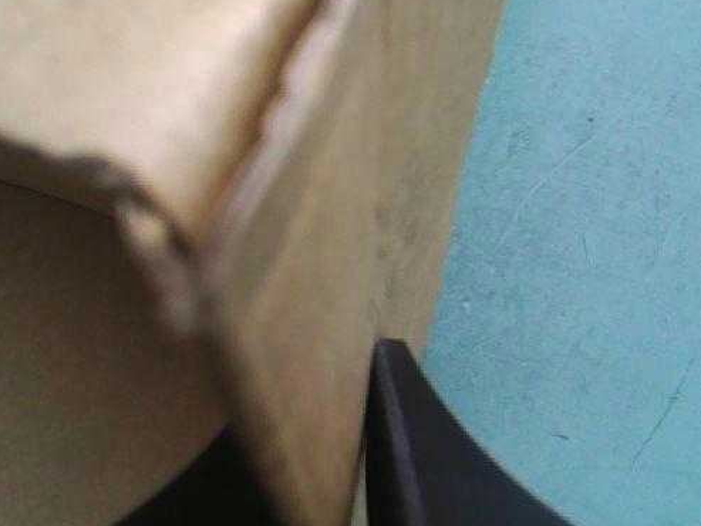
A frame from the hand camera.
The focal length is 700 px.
Between the surface at <95, 425> and the surface at <494, 172>, the greater distance from the camera belongs to the surface at <494, 172>.
Looking through the camera, the surface at <521, 53> is about 28.9 centimetres away.
In the real scene, the surface at <521, 53> and the surface at <579, 58> are separated by 2.4 centimetres, point to point.
From the lens, the surface at <647, 124> is about 27.3 centimetres away.
